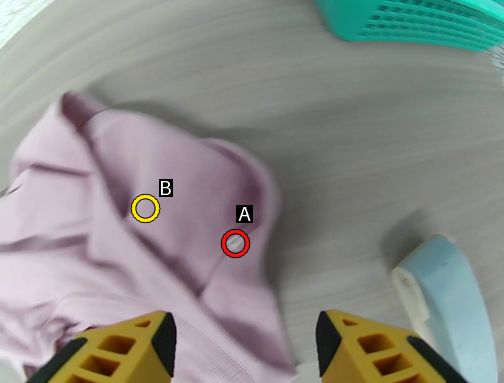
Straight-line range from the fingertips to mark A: 78 mm.
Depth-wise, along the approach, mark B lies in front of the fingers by 89 mm.
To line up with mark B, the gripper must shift left.
